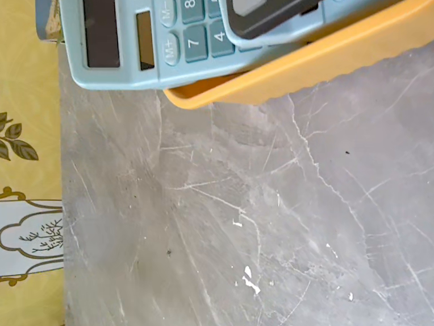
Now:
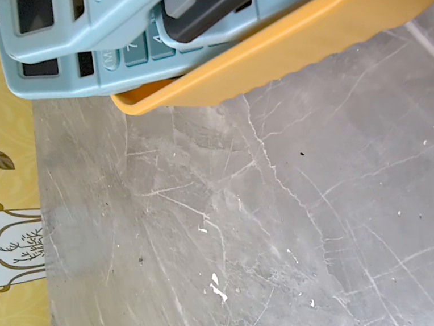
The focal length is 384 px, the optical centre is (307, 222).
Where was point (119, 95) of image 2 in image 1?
[172, 90]
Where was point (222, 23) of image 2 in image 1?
[287, 24]
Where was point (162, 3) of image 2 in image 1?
[230, 1]
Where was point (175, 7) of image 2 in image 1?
[244, 5]
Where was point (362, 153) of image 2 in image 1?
[410, 153]
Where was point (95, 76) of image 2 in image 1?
[155, 70]
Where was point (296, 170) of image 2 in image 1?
[340, 168]
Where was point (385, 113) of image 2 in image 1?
out of view
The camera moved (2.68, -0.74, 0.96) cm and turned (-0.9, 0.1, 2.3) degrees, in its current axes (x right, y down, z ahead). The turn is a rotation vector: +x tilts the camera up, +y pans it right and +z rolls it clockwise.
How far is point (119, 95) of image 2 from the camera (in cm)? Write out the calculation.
Same point in image 1: (172, 90)
Lens distortion: small, but non-square pixels can throw off triangulation
Depth by eye ≈ 25.1 cm
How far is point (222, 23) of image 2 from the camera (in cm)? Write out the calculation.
Same point in image 1: (287, 24)
Lens distortion: small, but non-square pixels can throw off triangulation
Depth by eye ≈ 17.6 cm
